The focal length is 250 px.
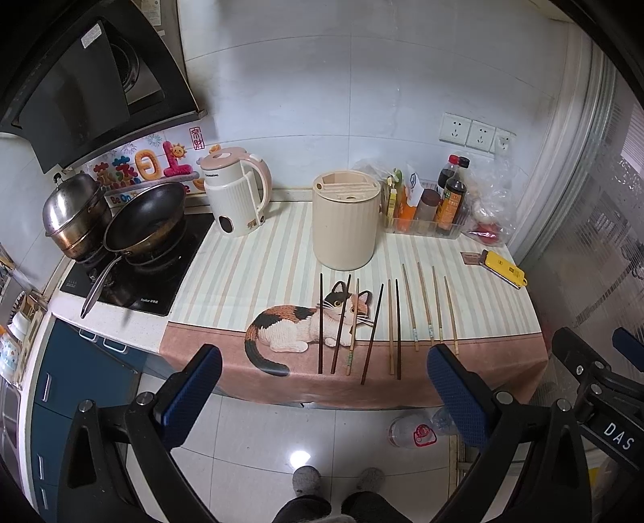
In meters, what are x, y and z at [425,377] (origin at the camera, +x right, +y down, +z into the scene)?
(0.207, 0.207, 0.424)

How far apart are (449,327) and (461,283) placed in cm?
14.2

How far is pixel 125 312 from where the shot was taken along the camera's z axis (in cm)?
52.7

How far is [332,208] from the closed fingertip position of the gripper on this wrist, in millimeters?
369

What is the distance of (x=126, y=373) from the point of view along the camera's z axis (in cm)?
97.6

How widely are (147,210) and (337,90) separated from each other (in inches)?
27.51

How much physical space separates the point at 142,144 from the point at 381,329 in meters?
0.96

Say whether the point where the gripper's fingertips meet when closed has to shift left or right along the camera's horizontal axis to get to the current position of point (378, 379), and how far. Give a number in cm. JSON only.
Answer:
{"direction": "right", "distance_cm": 11.0}

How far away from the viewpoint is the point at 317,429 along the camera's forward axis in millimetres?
994

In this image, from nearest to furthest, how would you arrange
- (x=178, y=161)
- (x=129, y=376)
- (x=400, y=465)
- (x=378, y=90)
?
(x=378, y=90) < (x=178, y=161) < (x=400, y=465) < (x=129, y=376)

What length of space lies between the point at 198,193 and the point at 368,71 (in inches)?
27.33

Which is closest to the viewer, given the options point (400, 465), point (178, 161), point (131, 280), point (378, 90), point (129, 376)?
point (378, 90)

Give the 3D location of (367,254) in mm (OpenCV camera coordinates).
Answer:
(112, -45, 581)

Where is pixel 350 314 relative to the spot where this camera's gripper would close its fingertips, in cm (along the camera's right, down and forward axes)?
(6.3, 5.3, 39.1)

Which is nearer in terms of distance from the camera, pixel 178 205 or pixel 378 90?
pixel 378 90

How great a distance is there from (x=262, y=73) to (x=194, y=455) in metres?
1.58

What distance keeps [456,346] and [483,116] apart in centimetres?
62.2

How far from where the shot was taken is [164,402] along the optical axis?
0.215 ft

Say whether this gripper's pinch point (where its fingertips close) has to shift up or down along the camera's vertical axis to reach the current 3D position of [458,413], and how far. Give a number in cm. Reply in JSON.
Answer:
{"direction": "down", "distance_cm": 2.0}

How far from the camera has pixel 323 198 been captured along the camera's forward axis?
458mm

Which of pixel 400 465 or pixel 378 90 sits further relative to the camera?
pixel 400 465

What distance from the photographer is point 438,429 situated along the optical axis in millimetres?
898

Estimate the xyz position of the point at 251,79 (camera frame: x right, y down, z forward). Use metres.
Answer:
(-0.182, -0.509, 0.474)

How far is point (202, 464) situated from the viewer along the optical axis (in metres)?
0.85

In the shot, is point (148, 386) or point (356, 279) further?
point (148, 386)

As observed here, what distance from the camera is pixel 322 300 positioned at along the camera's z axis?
546mm

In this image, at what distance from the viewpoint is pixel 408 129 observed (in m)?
0.56
